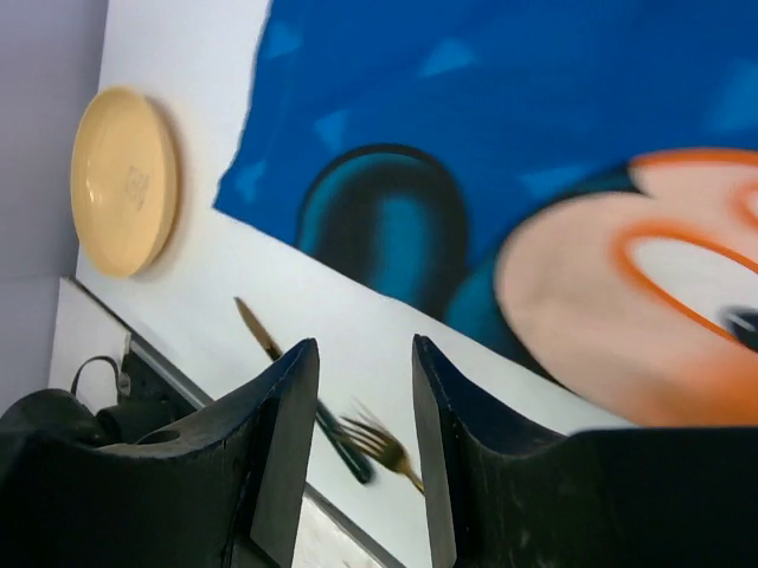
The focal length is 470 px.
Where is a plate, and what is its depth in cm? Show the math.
Pixel: (124, 180)
Endpoints: (125, 86), (125, 277)
Apparent span = 277 - 86 = 191 px
Physical span: about 19.2 cm
Distance from the camera = focal length * physical span / apparent span = 470 * 19.2 / 191 = 47.2 cm
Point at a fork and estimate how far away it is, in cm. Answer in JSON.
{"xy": [385, 444], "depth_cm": 32.8}
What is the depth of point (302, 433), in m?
0.119
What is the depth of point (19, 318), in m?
0.601
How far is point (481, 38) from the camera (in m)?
0.276
